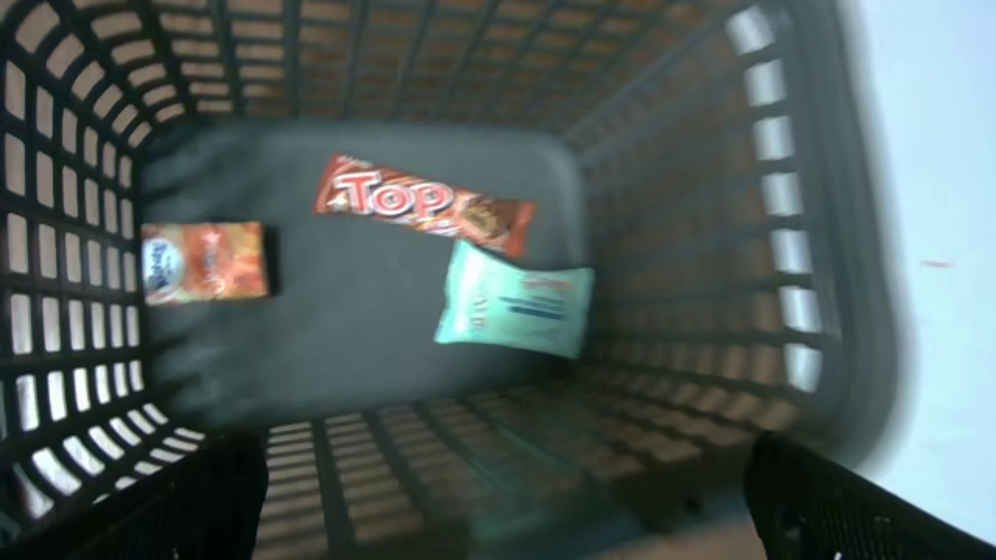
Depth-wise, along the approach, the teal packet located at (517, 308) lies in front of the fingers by 30.2 cm.
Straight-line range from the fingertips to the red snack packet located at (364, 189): 33.6 cm.
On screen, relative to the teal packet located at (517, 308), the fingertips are lower.
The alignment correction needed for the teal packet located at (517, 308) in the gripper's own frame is 1.3 cm right and 13.7 cm down.
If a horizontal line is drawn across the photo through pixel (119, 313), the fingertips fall below it.
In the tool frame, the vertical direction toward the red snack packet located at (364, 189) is down.
